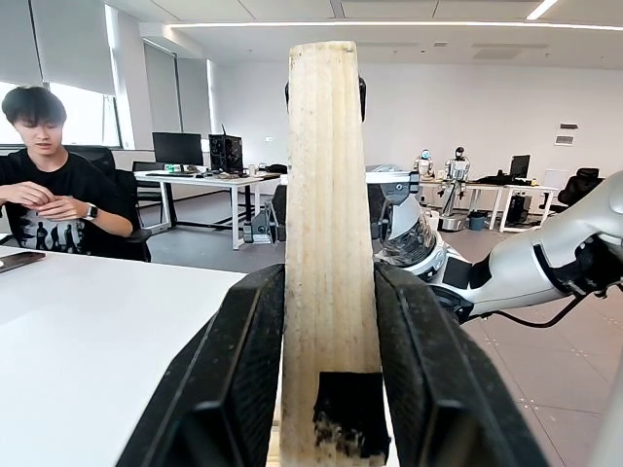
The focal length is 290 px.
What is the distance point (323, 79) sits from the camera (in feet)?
0.361

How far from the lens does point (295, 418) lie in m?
0.079

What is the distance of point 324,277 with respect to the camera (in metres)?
0.089

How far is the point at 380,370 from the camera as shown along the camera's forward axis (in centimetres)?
7.9

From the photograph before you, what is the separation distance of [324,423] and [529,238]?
0.303 m

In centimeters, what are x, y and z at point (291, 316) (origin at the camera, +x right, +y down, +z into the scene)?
(-0.8, 1.9, 8.6)

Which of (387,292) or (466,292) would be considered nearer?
(387,292)

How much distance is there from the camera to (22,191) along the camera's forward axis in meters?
0.824

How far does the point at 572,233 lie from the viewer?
0.263 meters

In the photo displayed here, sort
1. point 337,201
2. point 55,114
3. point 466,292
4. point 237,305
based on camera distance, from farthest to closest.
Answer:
point 55,114, point 466,292, point 337,201, point 237,305

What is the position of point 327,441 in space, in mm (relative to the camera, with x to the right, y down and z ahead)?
(2, 49, 76)

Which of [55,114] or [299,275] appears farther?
[55,114]

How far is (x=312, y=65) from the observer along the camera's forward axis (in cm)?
11.3

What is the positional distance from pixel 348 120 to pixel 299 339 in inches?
2.98

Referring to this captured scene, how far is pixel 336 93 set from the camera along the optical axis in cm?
10.6

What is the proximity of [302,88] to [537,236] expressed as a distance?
0.933ft

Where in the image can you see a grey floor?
(565, 375)

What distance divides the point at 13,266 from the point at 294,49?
0.925 meters
